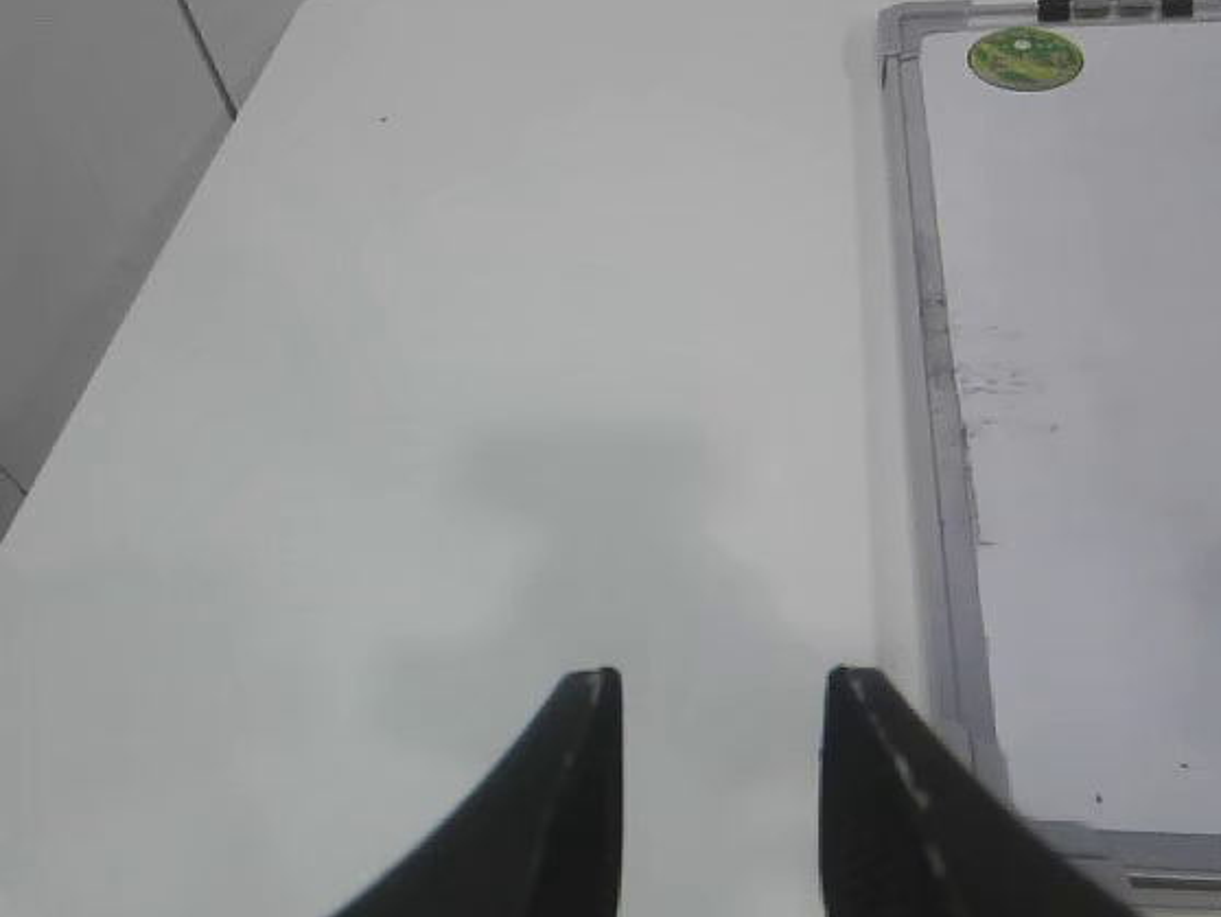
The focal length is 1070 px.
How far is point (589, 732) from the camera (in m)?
0.100
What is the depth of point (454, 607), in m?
0.370
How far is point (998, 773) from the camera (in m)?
0.318
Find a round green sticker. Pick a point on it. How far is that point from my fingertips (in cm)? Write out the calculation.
Where the fingertips would meet: at (724, 781), depth: about 12.0 cm
Round green sticker: at (1018, 60), depth: about 54.1 cm
Forward = object depth - fingertip depth = 54.1 - 12.0 = 42.1 cm
Right of the fingertips: about 15.6 cm
Down from the fingertips: about -23.7 cm
Total distance = sqrt(forward^2 + right^2 + down^2) = sqrt(42.1^2 + 15.6^2 + (-23.7)^2) = 50.8 cm
